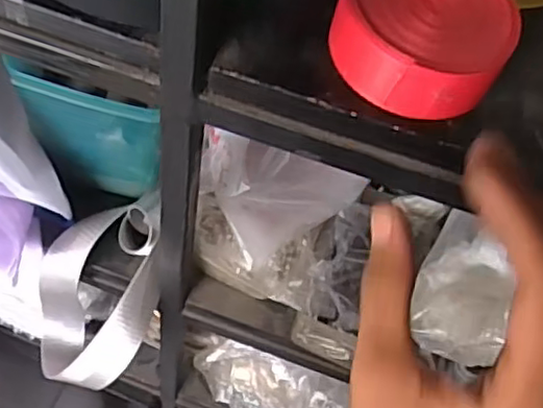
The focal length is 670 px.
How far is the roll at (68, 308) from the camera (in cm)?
54.2
